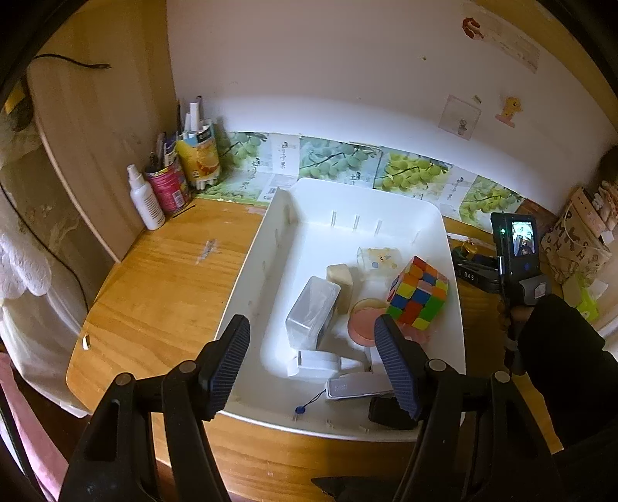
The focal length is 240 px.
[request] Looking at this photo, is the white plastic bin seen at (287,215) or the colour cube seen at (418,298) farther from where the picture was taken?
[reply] The white plastic bin is the more distant one.
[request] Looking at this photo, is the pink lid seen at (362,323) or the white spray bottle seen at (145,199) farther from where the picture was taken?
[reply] The white spray bottle is the more distant one.
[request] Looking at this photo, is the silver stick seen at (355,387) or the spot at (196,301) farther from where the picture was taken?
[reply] The spot at (196,301) is the more distant one.
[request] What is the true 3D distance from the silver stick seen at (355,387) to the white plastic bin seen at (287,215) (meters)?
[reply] The distance is about 0.280 m.
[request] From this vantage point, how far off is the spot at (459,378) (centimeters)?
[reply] It's about 6.3 cm away.
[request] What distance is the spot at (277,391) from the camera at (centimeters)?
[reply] Around 24.3 cm.
